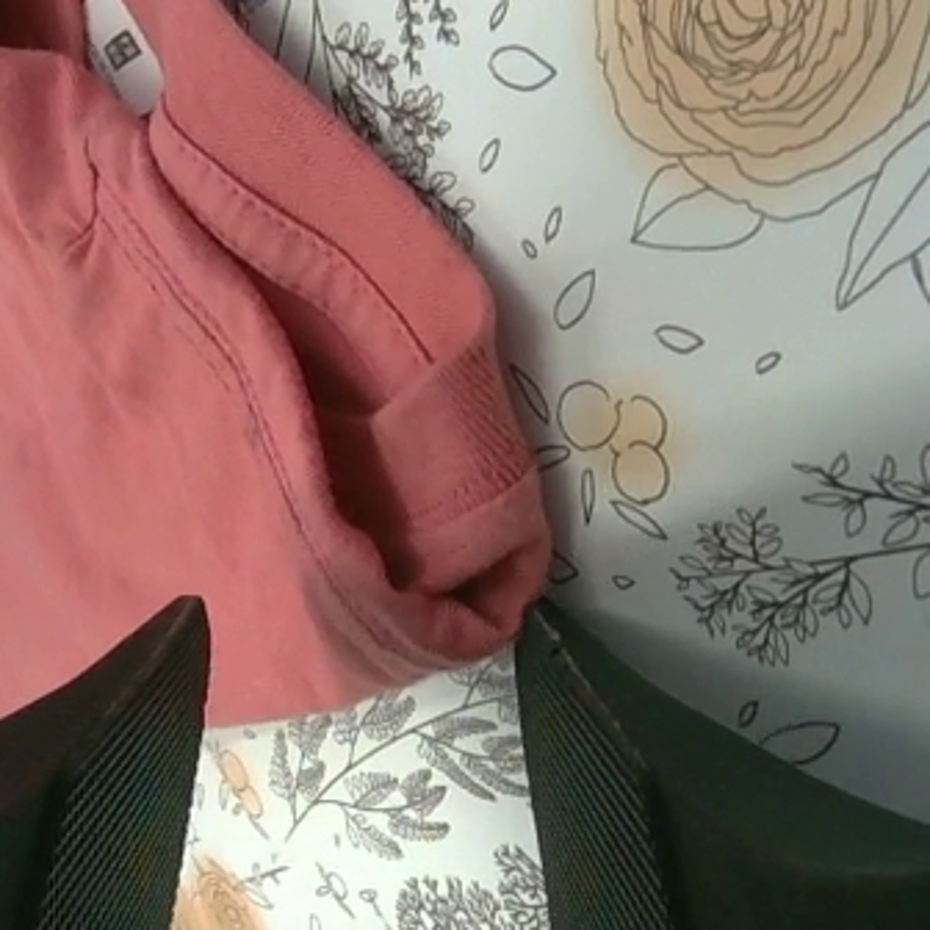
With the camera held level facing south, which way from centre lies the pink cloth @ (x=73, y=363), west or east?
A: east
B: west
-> A
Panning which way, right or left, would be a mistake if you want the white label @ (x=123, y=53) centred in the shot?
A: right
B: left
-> A
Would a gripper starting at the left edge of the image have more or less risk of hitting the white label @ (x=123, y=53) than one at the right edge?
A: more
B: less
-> A
